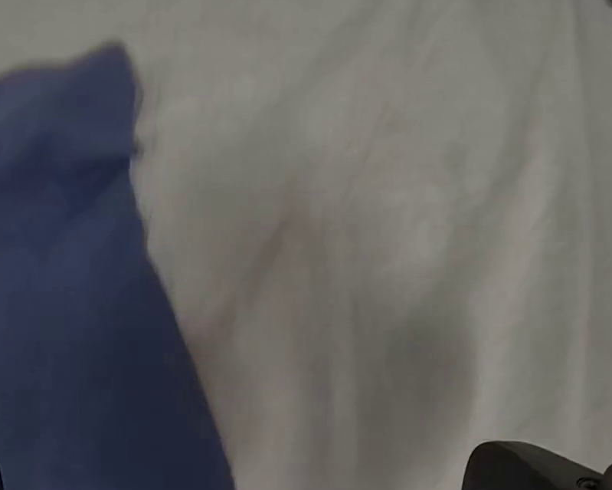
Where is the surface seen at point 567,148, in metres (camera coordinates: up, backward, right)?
(0.044, -0.179, 0.123)

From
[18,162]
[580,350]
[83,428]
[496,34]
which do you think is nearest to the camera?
[83,428]

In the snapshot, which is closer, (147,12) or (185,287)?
(185,287)

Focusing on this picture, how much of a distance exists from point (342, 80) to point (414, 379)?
109 mm

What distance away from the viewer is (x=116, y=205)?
118 millimetres

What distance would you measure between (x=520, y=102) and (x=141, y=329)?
18.5cm

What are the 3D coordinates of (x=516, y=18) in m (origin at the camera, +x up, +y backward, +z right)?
(0.132, -0.221, 0.130)

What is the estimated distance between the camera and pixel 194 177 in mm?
127

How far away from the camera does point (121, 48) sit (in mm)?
142

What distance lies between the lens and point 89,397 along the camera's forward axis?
97mm

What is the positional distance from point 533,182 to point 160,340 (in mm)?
150

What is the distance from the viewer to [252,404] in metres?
0.10

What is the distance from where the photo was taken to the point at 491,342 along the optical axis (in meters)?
0.13

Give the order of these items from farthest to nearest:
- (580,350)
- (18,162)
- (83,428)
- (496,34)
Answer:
(496,34)
(580,350)
(18,162)
(83,428)

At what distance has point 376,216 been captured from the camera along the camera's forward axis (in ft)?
0.45

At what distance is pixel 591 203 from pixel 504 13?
127 millimetres

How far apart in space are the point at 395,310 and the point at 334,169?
0.159ft

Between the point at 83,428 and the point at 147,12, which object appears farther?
the point at 147,12

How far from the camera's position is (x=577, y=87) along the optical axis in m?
0.20

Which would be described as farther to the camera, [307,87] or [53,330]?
[307,87]

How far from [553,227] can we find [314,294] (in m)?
0.10

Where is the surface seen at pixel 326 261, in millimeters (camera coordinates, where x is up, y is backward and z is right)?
(-5, -127, 6)

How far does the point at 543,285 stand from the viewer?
14.4 cm
